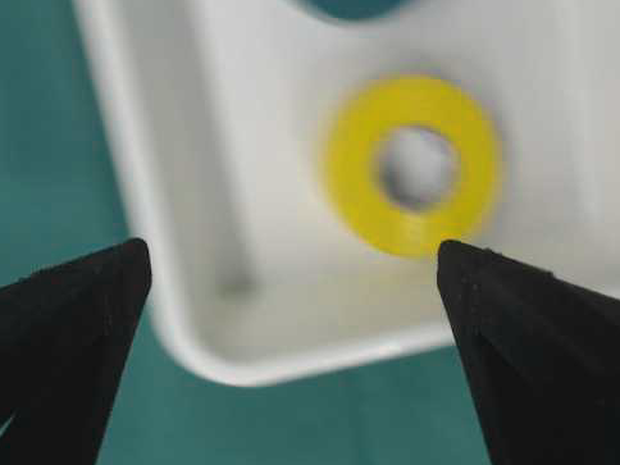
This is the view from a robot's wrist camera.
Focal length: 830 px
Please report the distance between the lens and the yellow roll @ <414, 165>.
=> Roughly 349 mm.
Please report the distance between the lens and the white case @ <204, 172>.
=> Roughly 340 mm.
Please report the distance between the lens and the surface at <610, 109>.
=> Roughly 351 mm.
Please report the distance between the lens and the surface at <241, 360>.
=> Roughly 324 mm.
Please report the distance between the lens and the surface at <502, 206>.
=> Roughly 370 mm.
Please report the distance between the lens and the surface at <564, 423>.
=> Roughly 110 mm.
